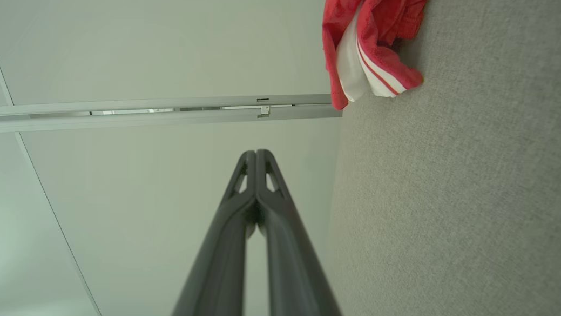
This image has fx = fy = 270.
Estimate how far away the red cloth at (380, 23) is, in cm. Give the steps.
Real size: about 7.3 cm
Edge pixels: (324, 13), (417, 30)
Size in pixels = sqrt((417 - 324)^2 + (30 - 13)^2) = 95 px
Distance from the camera = focal length * real size / size in pixels = 270 * 7.3 / 95 = 20.7 cm
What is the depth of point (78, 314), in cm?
112.5
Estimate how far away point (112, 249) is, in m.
0.965
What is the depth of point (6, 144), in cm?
80.1
